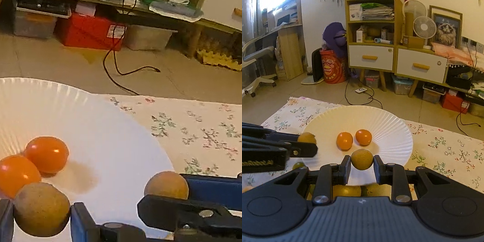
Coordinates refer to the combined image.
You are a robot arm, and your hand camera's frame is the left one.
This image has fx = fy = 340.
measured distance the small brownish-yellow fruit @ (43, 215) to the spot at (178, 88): 43.7 inches
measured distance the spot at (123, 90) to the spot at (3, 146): 31.8 inches
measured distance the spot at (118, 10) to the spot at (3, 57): 17.1 inches
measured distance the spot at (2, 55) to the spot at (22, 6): 7.1 inches
